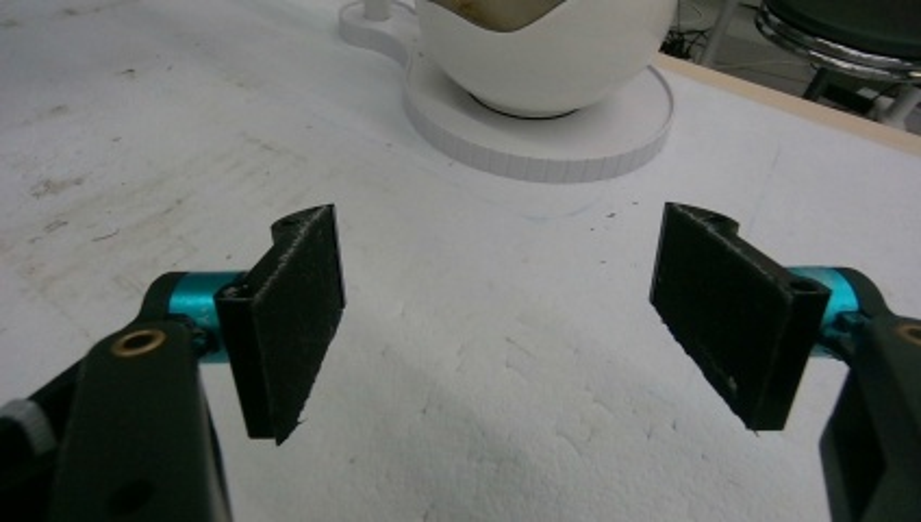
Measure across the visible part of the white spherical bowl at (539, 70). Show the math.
True size: about 11.0 cm
Edges: (433, 58), (652, 58)
Size in the image = 652 - 433 = 219 px
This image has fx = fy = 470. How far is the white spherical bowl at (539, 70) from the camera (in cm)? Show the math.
Distance from the camera = focal length * true size / size in the image = 470 * 11.0 / 219 = 23.6 cm
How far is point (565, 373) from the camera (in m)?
0.175
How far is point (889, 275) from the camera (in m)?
0.216
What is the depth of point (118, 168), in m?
0.240
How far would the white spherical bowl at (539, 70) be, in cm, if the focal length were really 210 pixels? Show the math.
Distance from the camera = focal length * true size / size in the image = 210 * 11.0 / 219 = 10.5 cm
